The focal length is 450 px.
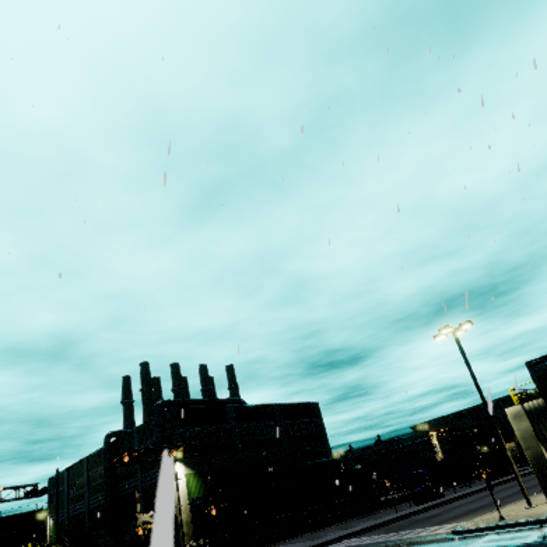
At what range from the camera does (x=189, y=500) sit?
4663 cm

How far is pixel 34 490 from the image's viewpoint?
120ft

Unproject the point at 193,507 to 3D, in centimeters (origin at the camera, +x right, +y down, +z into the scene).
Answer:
(-794, 2301, 4372)

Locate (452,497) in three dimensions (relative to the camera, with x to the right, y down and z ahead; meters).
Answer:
(17.50, 22.18, 44.79)

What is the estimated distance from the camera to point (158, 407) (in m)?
50.1

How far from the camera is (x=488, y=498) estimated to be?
1476 inches

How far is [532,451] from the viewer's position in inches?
970

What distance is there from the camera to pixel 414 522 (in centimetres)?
3287

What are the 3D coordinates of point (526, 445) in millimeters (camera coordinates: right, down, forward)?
(13699, 9435, 24865)

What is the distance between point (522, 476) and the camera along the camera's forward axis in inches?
2160

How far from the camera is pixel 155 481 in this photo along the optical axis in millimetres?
49987

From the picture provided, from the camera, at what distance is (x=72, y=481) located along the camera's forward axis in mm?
67248

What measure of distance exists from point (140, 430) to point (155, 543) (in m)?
59.5

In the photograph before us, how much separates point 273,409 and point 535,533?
44.3 metres
